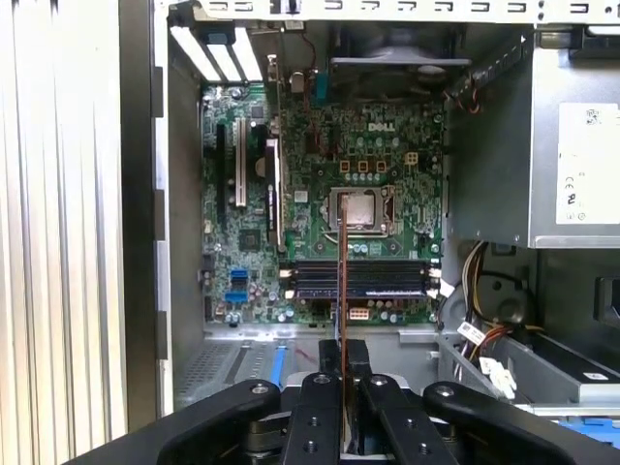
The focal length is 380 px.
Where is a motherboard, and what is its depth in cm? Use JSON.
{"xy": [371, 154], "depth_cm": 39.0}
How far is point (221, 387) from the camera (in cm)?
29.1
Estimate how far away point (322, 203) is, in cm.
39.2
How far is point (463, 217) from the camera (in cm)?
36.0
